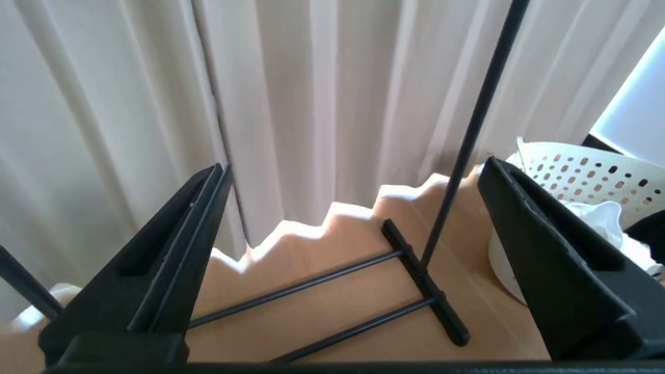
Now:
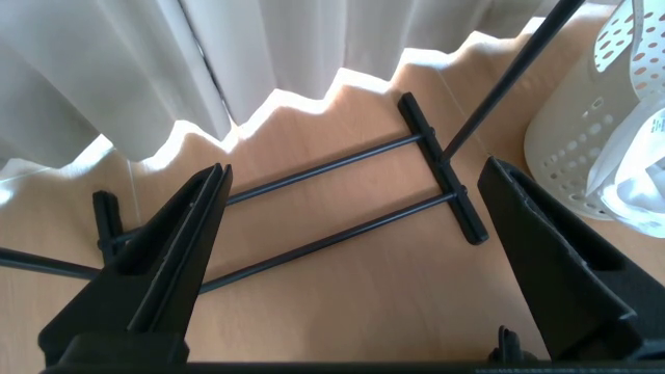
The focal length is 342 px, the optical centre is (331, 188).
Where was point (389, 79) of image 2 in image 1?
[371, 207]
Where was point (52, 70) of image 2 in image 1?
[129, 200]
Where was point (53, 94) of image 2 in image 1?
[118, 220]
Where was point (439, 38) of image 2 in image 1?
[406, 177]
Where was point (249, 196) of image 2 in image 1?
[258, 305]
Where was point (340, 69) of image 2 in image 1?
[333, 202]
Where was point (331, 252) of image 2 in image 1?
[330, 355]
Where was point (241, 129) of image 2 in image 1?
[254, 251]
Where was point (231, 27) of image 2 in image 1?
[254, 172]
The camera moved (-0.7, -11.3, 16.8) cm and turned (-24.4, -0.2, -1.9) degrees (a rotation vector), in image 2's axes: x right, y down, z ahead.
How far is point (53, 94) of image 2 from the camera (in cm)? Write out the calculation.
Same point in image 1: (118, 220)
Lens distortion: small
With the camera's turn undone = (118, 220) rotated by (24.4, 0.2, 1.9) degrees = (109, 62)
Disparity in x = 109 - 53 = 56 px
Pixels from centre = 109 - 331 = -222 px
Depth = (focal length * move right - pixels from centre * move ahead) / disparity = (342 * (-0.7) - (-222) * 16.8) / 56 = (-239.4 - (-3729.6)) / 56 = 3490.2 / 56 = 62.3 cm
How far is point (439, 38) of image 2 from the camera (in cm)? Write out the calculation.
Same point in image 1: (406, 177)
Lens distortion: small
With the camera's turn undone = (406, 177) rotated by (24.4, 0.2, 1.9) degrees = (419, 22)
Disparity in x = 419 - 439 = -20 px
Pixels from centre = 419 - 331 = 88 px
Depth = (focal length * move right - pixels from centre * move ahead) / disparity = (342 * (-0.7) - 88 * 16.8) / (-20) = (-239.4 - 1478.4) / (-20) = -1717.8 / (-20) = 85.9 cm
